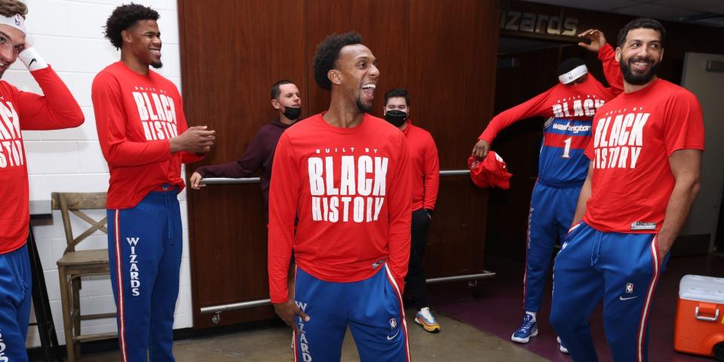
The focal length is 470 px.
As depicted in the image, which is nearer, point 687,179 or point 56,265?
point 687,179

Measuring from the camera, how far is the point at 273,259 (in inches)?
61.3

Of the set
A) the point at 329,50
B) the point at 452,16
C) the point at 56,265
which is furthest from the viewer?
the point at 452,16

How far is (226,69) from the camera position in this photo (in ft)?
9.68

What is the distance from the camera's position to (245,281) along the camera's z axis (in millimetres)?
3160

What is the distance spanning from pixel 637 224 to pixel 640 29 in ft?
2.77

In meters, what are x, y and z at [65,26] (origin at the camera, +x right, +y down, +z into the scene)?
(-1.69, -0.88, 2.66)

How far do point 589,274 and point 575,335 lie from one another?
0.31 meters

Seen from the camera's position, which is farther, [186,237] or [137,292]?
[186,237]

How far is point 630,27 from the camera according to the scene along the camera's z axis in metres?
2.08

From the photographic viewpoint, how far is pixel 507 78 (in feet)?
18.1

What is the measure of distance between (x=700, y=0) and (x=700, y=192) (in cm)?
215

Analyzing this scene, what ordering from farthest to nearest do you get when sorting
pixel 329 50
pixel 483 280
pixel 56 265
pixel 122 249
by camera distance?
pixel 483 280 > pixel 56 265 > pixel 122 249 > pixel 329 50

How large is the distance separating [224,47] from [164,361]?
1844 mm

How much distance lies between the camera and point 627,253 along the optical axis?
1.93 m

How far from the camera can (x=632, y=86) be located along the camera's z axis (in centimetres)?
205

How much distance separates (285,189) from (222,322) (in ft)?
6.38

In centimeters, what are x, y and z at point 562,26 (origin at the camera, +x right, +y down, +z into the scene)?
(192, -148, 448)

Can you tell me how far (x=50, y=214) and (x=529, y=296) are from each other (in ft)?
9.88

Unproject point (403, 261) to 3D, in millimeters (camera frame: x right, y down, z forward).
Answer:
(144, 282, 1636)

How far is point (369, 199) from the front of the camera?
1558 millimetres

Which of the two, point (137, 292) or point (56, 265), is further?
point (56, 265)

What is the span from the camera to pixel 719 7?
4449mm
